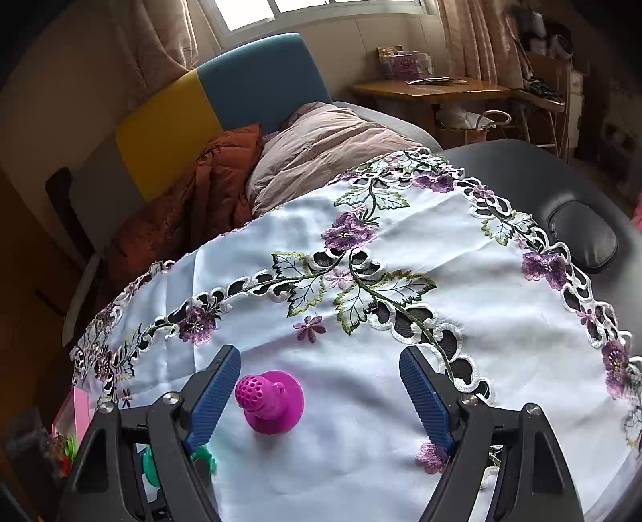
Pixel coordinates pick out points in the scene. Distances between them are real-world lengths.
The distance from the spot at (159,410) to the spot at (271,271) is 0.226 meters.
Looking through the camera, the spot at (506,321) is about 0.163 meters away.
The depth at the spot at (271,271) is 0.281 meters.
